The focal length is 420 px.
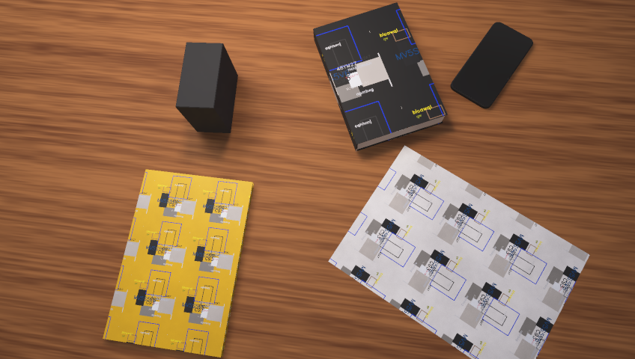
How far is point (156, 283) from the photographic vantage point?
598 millimetres

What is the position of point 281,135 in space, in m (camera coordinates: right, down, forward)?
(-0.056, -0.068, 0.658)

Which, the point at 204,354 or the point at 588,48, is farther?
the point at 588,48

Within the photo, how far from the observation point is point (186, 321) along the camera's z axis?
0.581m

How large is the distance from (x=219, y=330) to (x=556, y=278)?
1.535ft

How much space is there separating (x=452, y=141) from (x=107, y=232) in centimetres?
53.8

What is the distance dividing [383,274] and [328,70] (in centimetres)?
31.8

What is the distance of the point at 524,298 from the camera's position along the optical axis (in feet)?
1.887

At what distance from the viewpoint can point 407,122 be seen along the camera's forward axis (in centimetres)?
61.9

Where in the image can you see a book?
[378,76]

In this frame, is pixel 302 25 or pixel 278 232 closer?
pixel 278 232

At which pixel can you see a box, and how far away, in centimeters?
[207, 87], 58.3 centimeters

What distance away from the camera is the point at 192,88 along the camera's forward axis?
0.584 meters

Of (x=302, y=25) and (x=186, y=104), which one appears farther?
(x=302, y=25)

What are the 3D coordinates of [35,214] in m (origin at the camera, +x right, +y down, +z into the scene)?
(-0.431, 0.053, 0.645)

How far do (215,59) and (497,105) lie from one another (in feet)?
1.411

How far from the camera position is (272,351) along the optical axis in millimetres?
574

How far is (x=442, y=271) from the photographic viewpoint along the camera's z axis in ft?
1.937

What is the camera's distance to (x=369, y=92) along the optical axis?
2.084 feet

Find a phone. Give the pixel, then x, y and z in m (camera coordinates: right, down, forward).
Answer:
(491, 65), at (0.273, -0.179, 0.662)
